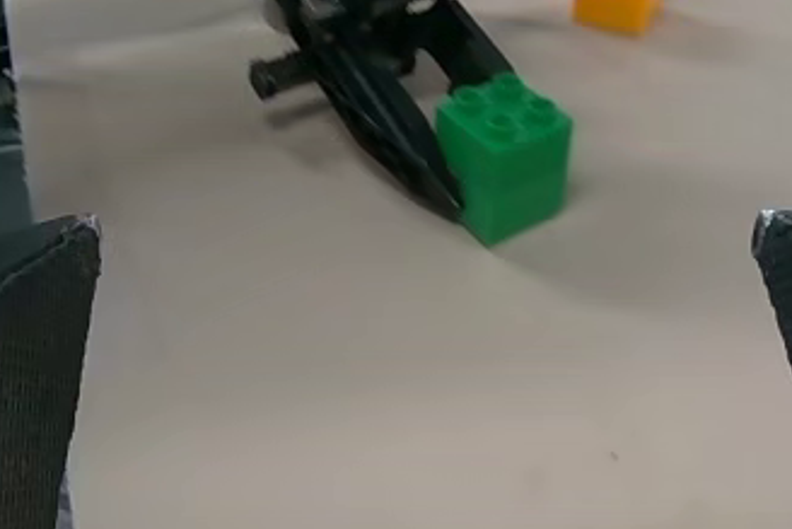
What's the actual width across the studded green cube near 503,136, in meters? 0.035 meters
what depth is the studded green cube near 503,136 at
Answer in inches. 11.0 inches
